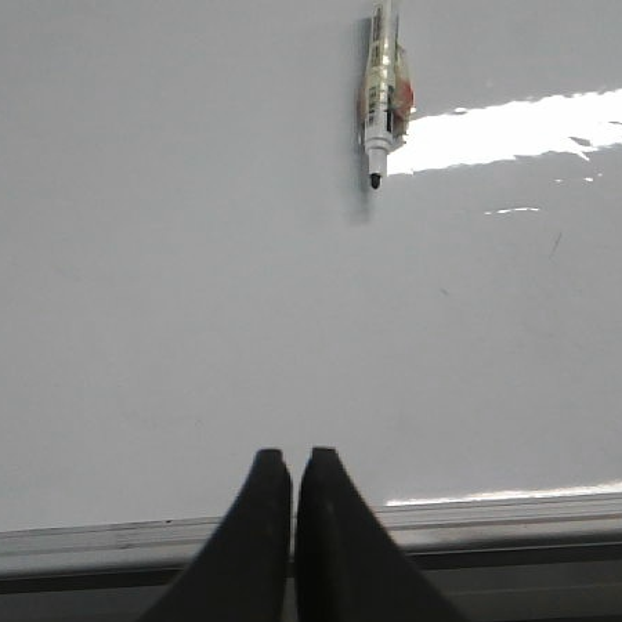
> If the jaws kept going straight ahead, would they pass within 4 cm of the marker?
No.
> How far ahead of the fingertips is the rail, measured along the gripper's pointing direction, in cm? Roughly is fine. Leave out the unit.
16
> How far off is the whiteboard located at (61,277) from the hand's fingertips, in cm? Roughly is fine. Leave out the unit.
28
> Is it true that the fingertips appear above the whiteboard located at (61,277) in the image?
No.
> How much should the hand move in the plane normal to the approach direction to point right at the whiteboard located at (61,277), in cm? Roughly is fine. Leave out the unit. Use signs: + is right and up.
[-12, -4]
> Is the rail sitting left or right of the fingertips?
right
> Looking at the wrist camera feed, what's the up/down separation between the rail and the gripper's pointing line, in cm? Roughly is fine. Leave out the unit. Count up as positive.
-13
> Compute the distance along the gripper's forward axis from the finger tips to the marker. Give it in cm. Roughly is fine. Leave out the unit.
28
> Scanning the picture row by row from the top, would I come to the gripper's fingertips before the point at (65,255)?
No.
